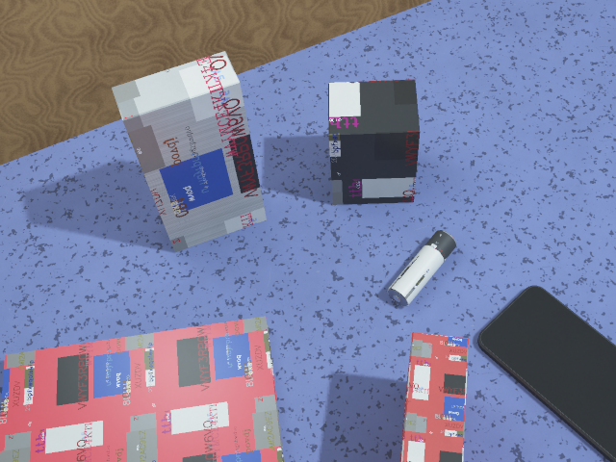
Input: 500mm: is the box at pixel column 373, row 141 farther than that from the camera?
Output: yes
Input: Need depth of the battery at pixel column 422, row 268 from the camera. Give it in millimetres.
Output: 650mm
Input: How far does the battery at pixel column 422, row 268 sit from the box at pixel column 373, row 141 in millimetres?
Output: 110mm
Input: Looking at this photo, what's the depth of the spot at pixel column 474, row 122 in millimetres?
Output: 752mm
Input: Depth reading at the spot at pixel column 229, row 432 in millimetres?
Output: 590mm
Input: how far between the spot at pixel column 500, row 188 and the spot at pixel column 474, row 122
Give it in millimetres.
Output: 77mm
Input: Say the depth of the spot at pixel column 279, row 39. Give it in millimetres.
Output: 1060mm
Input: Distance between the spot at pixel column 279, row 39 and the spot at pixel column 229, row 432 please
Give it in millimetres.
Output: 618mm
